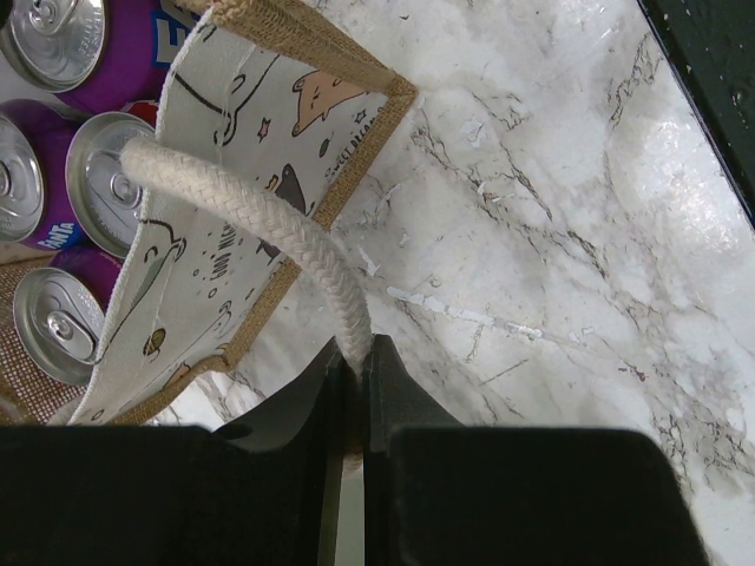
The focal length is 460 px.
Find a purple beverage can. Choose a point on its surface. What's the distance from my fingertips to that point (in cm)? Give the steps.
Where the fingertips would meet: pixel (359, 346), depth ≈ 14.9 cm
Purple beverage can: pixel (61, 300), depth ≈ 19.4 cm
Ahead = object depth - fingertip depth = 19.4 - 14.9 = 4.5 cm
Right of the fingertips ≈ -12.8 cm
Down from the fingertips ≈ -1.4 cm
Distance = sqrt(ahead^2 + right^2 + down^2) = sqrt(4.5^2 + (-12.8)^2 + (-1.4)^2) = 13.6 cm
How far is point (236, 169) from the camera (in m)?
0.155
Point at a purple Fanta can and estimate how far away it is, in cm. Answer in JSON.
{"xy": [103, 53], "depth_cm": 16.2}
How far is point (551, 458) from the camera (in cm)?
3.3
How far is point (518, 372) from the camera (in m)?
0.263
